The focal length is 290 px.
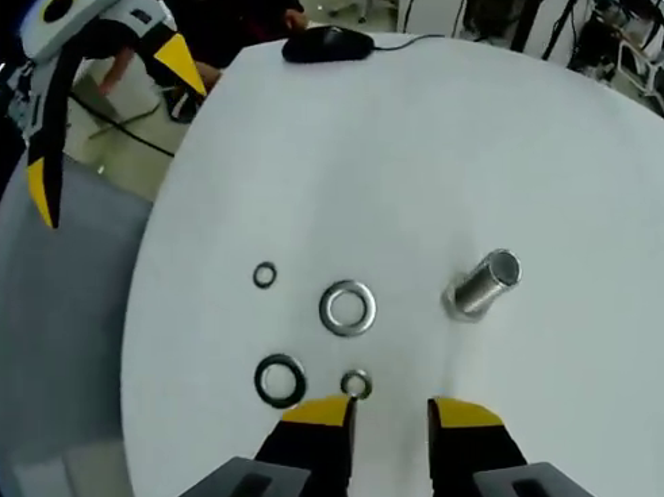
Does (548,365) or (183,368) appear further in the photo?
(183,368)

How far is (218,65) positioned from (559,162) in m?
0.867

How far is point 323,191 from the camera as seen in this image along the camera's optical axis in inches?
8.25

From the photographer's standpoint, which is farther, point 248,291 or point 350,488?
point 248,291

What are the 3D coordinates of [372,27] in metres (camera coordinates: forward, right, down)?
(1.568, 0.201, -1.569)

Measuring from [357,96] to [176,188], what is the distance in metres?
0.190

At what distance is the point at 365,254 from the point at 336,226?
0.029 meters

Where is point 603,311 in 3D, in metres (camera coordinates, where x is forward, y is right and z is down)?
(0.139, 0.202, 0.043)

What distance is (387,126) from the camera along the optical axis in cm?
22.8

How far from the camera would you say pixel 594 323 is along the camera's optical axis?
13.8cm

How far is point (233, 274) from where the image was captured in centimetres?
19.5

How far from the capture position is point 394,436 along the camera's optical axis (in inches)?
5.47

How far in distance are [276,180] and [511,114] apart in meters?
0.231

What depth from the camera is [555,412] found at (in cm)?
12.2

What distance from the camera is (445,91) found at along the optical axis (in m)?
0.240

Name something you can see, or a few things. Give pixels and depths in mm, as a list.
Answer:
- small washer (357, 382): 155 mm
- counter (478, 147): 208 mm

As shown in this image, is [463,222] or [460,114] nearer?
[463,222]

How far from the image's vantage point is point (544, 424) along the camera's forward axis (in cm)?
12.1
